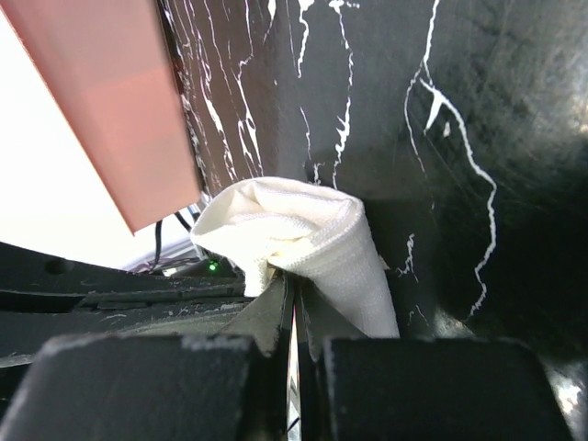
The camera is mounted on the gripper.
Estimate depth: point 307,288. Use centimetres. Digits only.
11.1

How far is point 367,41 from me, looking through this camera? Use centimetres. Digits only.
8.4

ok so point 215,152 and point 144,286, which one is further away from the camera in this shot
point 215,152

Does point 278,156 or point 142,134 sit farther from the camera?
point 142,134

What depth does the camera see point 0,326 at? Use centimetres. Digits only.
11.8

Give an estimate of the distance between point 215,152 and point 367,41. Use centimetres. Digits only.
19.9

